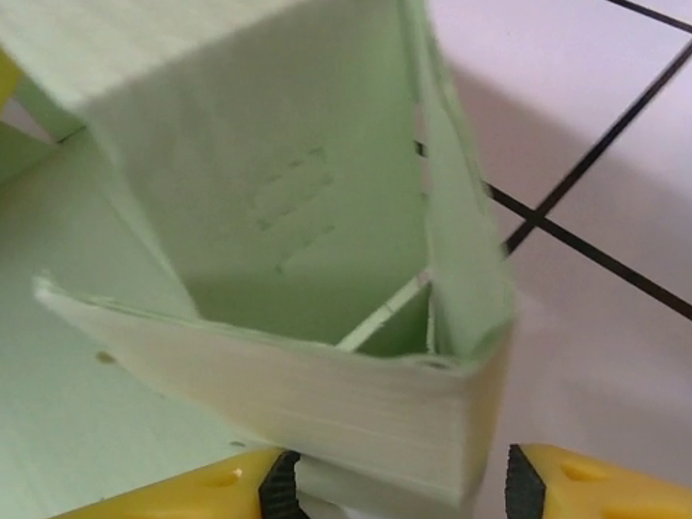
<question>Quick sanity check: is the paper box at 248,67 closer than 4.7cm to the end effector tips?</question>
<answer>Nope</answer>
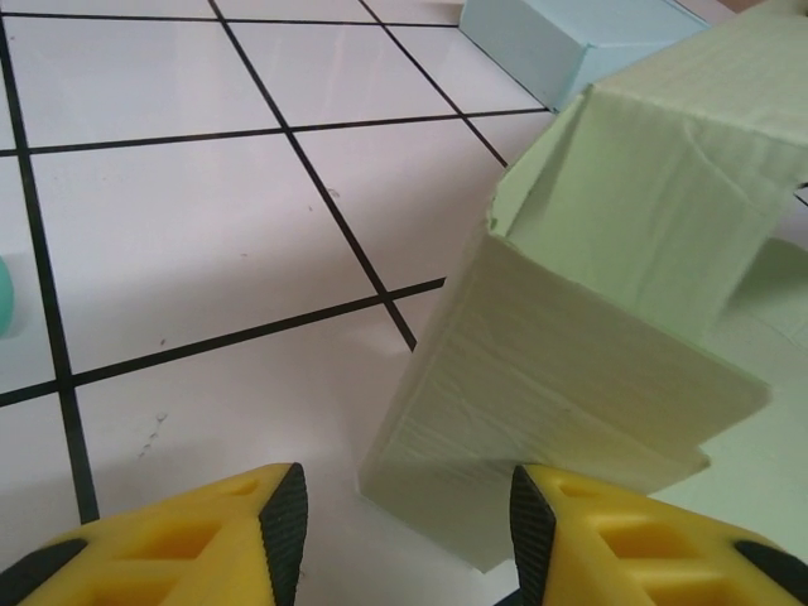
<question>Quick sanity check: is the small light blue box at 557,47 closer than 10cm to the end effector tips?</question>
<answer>Nope</answer>
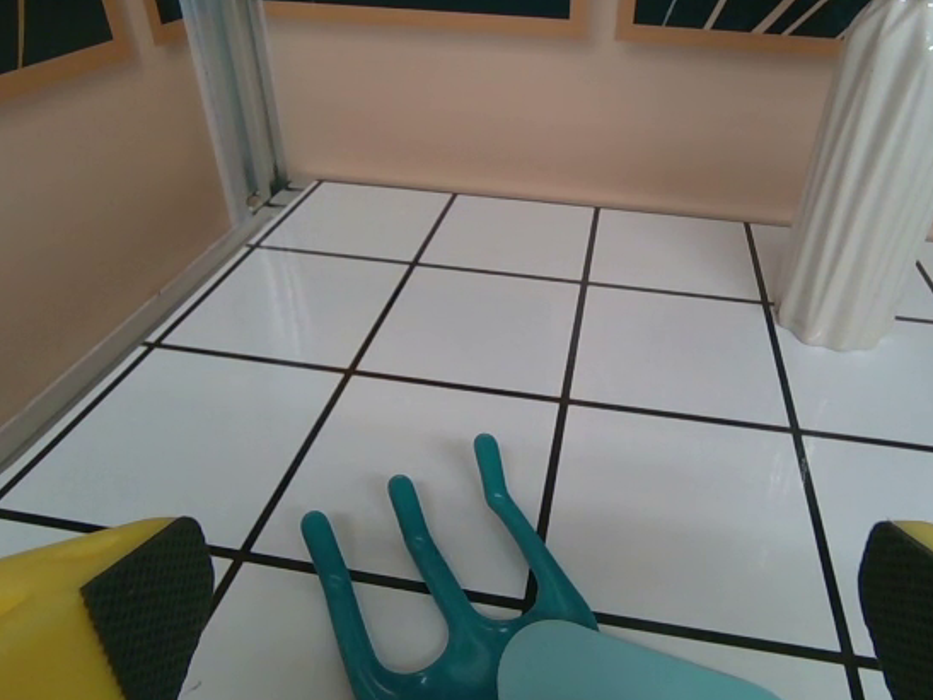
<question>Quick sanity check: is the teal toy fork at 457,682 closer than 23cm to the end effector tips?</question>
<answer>Yep</answer>
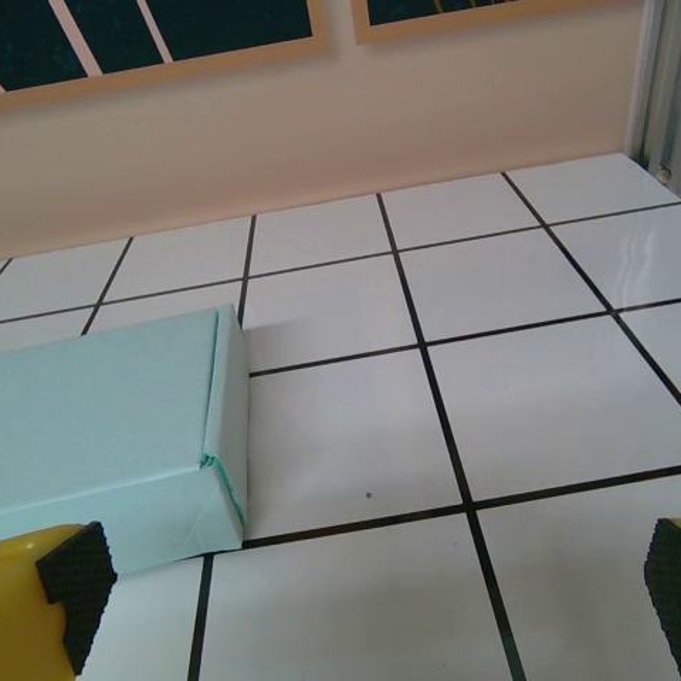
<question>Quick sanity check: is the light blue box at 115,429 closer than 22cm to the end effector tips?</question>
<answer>Yep</answer>
